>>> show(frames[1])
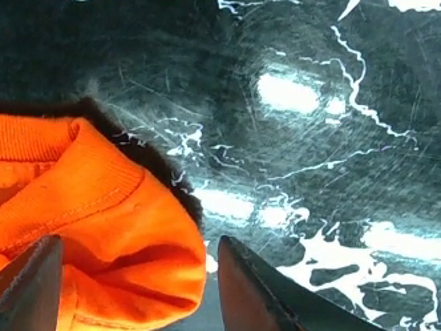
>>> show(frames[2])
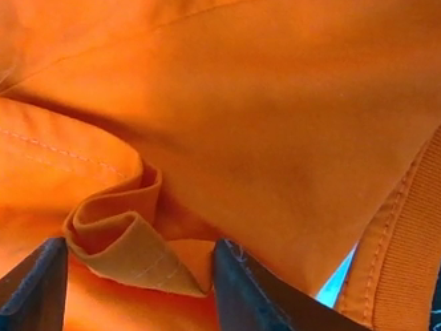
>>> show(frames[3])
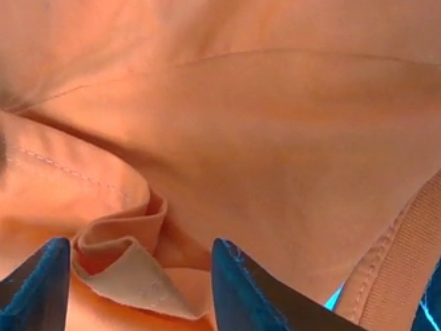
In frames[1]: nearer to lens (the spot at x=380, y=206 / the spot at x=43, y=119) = The spot at x=43, y=119
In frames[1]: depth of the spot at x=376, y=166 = 16cm
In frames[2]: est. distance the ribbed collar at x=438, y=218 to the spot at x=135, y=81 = 10cm
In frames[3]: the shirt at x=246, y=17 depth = 17cm
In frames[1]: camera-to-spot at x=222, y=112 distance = 14cm
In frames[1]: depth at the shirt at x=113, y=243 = 15cm
